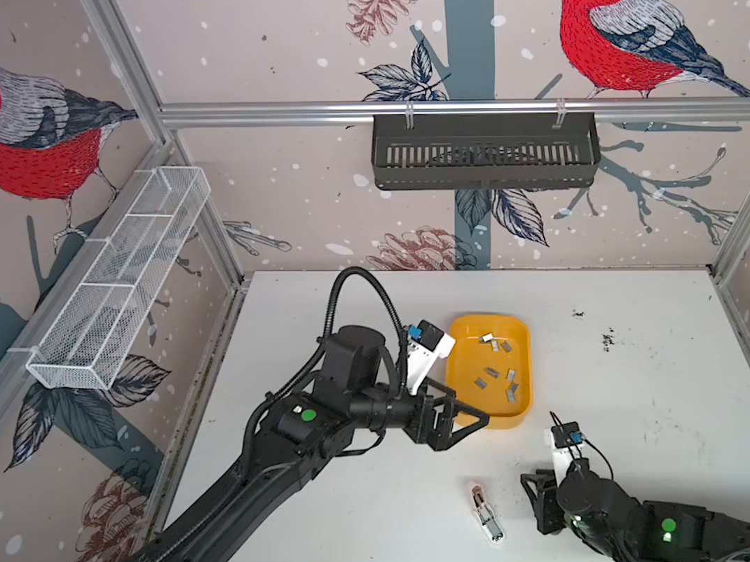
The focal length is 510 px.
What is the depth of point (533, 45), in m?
0.888
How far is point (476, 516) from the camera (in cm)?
84.9
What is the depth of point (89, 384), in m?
0.654
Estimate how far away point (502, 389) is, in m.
1.031
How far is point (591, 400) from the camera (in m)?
1.012
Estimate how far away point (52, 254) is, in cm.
73.5
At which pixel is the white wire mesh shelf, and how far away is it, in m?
(81, 347), 0.710 m
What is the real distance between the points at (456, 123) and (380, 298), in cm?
45.9
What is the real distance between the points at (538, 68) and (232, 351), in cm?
84.7
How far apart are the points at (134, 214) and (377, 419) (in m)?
0.574
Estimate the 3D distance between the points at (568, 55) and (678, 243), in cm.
54.4
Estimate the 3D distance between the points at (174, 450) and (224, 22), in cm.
78.8
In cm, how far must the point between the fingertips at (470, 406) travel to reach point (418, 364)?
11.4
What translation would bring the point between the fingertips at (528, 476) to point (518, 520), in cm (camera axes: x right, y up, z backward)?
-0.7, -9.5, -6.7
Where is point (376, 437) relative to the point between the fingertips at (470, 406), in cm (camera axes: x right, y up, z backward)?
-12.5, -3.0, 5.8
